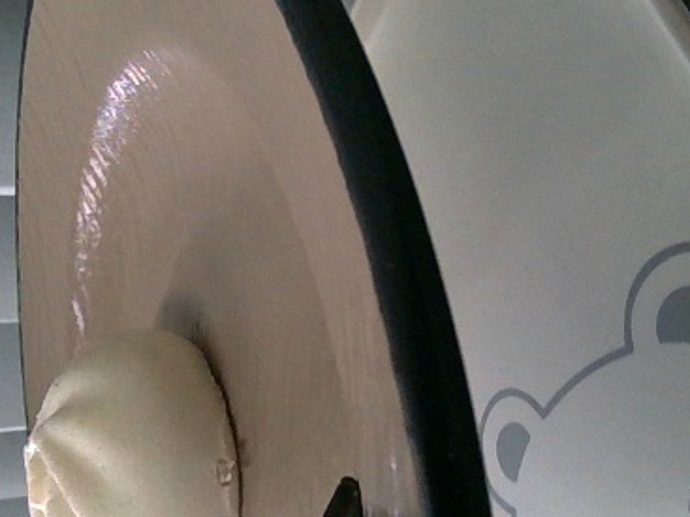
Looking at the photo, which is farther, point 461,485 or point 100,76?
point 100,76

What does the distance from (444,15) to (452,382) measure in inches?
7.95

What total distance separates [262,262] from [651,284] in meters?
0.086

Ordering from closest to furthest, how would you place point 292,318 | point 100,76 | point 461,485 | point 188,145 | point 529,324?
1. point 461,485
2. point 292,318
3. point 188,145
4. point 100,76
5. point 529,324

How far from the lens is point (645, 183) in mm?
167

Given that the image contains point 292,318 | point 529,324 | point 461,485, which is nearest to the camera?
point 461,485

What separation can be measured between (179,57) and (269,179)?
0.112ft

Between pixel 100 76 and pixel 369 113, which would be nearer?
pixel 369 113

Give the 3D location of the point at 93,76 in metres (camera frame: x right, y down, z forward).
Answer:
(-0.059, -0.042, 0.176)

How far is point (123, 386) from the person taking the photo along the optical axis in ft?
0.485

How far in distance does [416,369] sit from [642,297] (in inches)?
4.73

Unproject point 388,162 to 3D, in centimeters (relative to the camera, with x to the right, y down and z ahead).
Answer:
(0.4, -0.8, 6.4)

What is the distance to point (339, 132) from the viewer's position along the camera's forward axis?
0.066 m

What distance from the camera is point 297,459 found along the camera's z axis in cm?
12.5

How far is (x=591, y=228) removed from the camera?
181 millimetres

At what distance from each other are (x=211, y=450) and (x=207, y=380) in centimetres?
1.6

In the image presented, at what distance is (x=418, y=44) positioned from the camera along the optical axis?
25.6cm

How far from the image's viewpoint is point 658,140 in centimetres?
16.3

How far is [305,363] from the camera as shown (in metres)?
0.120

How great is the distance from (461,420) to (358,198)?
0.020 m

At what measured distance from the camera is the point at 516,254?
206mm

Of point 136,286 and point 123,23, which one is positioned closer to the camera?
point 123,23

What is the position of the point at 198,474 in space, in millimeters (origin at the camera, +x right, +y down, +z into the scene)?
(-29, 43, 143)
